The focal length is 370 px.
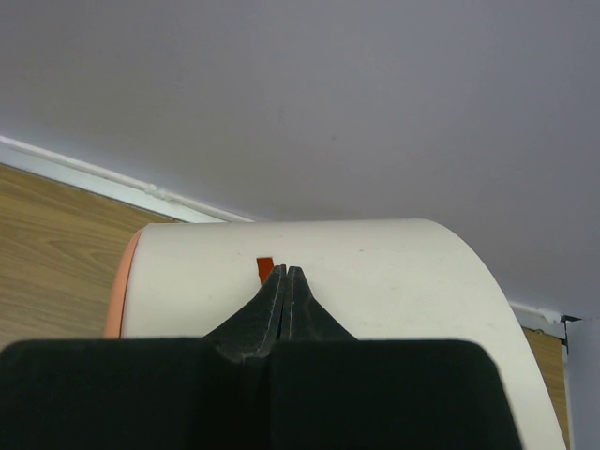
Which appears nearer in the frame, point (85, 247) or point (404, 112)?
point (404, 112)

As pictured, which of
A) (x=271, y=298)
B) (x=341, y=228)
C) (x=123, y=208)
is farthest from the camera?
(x=123, y=208)

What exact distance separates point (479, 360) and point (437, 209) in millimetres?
327

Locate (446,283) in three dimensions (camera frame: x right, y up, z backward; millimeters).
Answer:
(65, -26, -166)

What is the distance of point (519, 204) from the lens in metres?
0.311

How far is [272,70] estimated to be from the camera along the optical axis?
258mm

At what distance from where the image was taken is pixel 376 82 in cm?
24.6

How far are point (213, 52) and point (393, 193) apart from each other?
0.190 meters

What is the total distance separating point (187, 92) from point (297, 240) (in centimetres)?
18.7

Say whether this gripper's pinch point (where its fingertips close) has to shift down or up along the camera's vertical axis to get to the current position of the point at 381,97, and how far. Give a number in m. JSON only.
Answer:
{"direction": "up", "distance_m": 0.110}

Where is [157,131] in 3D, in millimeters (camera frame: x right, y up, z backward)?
(-138, 90, -347)

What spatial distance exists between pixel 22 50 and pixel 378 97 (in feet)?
0.949

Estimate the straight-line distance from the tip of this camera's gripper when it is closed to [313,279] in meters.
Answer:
0.015

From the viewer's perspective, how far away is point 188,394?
0.035m

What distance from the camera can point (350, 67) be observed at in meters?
0.241

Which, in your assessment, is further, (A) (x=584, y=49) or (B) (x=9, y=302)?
(B) (x=9, y=302)

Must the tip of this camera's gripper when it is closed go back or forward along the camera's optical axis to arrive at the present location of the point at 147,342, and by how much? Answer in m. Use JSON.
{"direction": "back", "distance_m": 0.114}

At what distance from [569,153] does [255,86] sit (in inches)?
9.02

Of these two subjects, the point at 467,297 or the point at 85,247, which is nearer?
the point at 467,297

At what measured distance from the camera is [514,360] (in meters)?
0.145

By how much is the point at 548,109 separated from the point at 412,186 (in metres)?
0.116

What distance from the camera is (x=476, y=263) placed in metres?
0.179

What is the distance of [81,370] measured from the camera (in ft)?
0.107

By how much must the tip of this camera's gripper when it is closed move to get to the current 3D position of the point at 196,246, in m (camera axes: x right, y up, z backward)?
(-0.042, 0.011, -0.017)

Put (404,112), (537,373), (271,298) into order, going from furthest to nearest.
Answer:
(404,112)
(537,373)
(271,298)

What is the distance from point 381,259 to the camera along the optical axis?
0.567ft

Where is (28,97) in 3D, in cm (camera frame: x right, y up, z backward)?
(-26.3, 12.5, -34.9)
